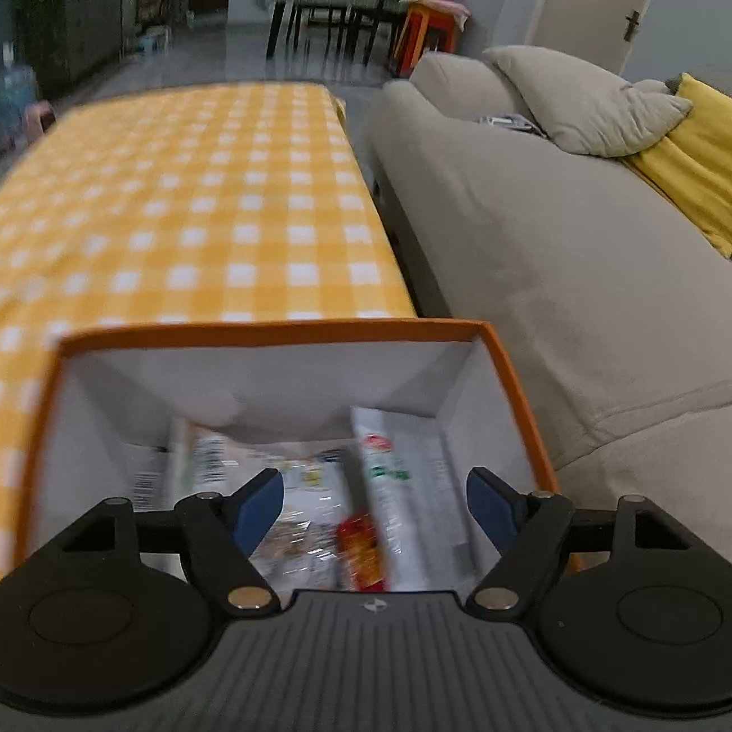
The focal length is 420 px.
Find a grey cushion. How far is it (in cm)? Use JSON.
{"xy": [581, 107], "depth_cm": 69.6}
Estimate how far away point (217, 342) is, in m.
0.180
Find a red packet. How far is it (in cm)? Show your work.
Pixel: (359, 549)
Endpoints: (338, 556), (380, 550)
Size in the image = √((380 − 338)² + (556 − 550)²) = 42 px
Actual size ≈ 2.1 cm
Depth = focal length × actual size / size in the image = 420 × 2.1 / 42 = 21.0 cm
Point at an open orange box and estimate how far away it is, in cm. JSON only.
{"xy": [272, 334], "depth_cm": 18.3}
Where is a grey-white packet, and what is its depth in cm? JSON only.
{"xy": [401, 496], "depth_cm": 21.5}
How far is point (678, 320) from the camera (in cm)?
44.4
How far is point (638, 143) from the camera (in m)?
0.703
